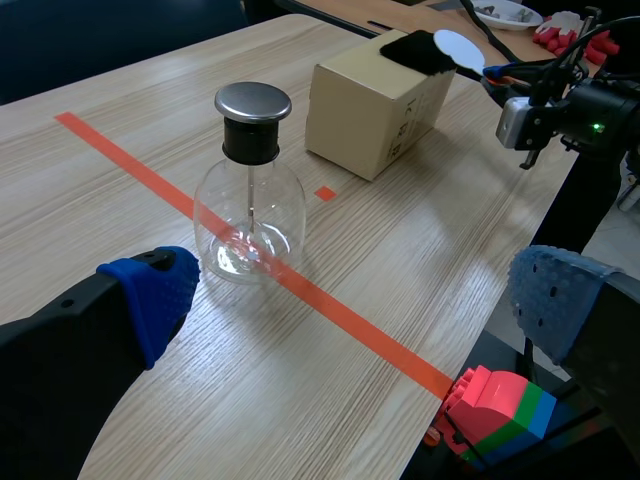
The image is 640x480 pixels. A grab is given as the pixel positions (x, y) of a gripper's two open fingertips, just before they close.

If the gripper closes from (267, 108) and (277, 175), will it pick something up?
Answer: Yes

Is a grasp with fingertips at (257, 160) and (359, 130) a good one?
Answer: No

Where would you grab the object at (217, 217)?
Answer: [[210, 151], [293, 126]]

